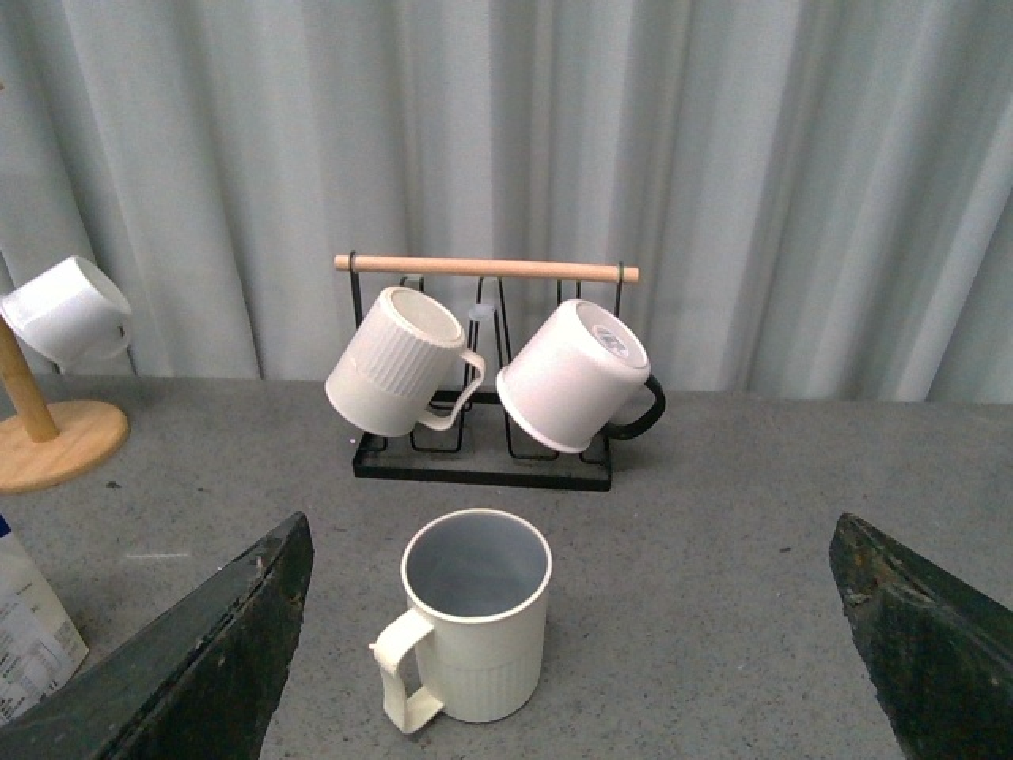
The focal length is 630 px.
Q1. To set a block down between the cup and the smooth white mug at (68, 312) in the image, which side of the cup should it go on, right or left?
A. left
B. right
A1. A. left

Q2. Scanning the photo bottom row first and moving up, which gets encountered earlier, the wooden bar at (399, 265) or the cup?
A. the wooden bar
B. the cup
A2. B. the cup

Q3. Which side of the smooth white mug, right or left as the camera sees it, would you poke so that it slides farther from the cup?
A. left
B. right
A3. B. right

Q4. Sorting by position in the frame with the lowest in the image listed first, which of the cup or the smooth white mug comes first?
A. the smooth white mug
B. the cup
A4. B. the cup

